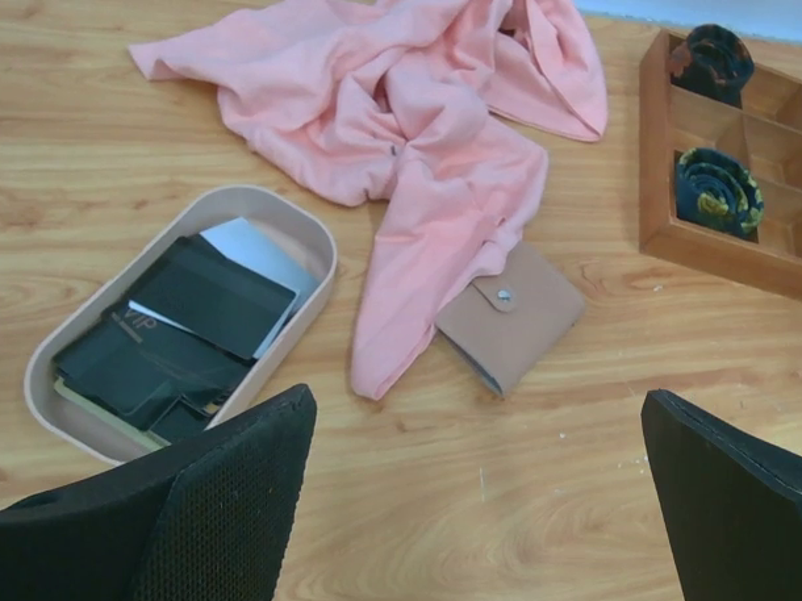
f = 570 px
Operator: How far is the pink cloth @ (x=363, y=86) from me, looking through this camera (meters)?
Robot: Maybe 0.452 meters.
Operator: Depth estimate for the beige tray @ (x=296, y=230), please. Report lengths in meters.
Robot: The camera is 0.396 meters from the beige tray @ (x=296, y=230).
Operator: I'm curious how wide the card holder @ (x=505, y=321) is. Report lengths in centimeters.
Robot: Around 7.4 centimeters, I'd say.
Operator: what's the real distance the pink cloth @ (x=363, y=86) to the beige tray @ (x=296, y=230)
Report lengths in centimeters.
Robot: ~14.1 centimeters
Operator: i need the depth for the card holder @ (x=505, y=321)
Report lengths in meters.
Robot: Its depth is about 0.411 meters.
